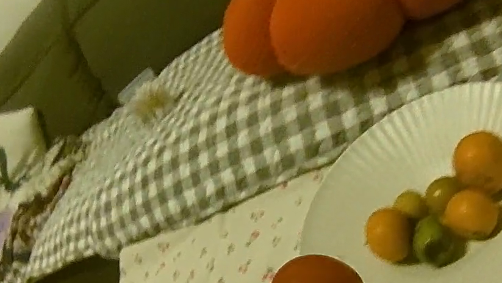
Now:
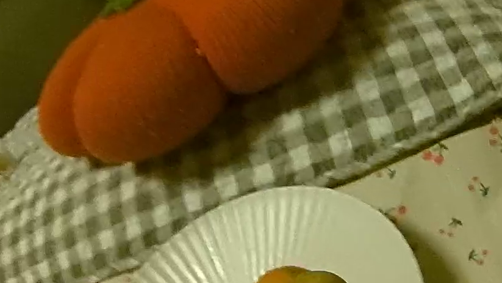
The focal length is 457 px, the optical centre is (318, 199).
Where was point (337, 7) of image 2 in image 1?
out of view
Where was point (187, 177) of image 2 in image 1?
[371, 87]
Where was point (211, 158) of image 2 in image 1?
[392, 71]
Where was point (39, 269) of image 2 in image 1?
[222, 176]
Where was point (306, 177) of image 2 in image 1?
[476, 82]
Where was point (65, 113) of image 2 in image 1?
[257, 37]
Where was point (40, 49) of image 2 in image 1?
[180, 5]
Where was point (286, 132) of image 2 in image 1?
[456, 48]
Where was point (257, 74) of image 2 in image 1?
[432, 1]
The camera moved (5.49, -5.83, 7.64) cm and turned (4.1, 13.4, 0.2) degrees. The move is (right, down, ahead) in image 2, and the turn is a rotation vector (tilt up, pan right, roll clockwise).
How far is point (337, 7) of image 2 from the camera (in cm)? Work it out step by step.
Match in image 1: out of view, so can't triangulate
Depth ≈ 31.7 cm
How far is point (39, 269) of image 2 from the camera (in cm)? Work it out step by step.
Match in image 1: (222, 176)
Lens distortion: too large to triangulate
Depth ≈ 38.5 cm
